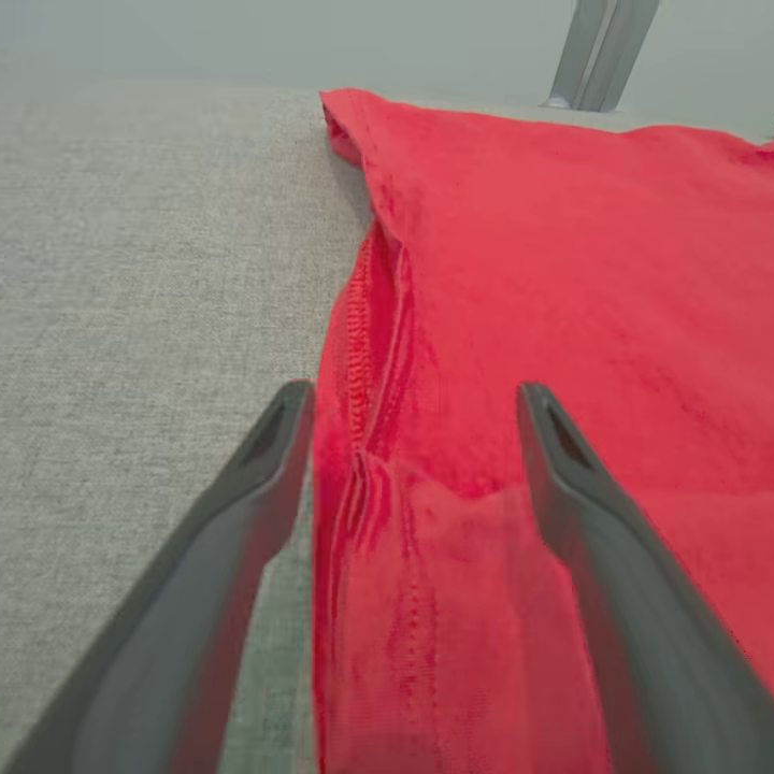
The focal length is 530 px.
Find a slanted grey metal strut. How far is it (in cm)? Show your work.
Position in the image: (603, 48)
Opposite edges: (565, 40), (635, 61)
Span in pixels = sqrt((635 - 565)**2 + (61 - 40)**2) = 73 px
Physical span ~ 7.7 cm
Depth = focal length * physical span / span in pixels = 530 * 7.7 / 73 = 55.9 cm
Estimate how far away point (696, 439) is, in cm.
14.7
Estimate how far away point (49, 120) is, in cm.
22.7
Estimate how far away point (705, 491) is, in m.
0.14
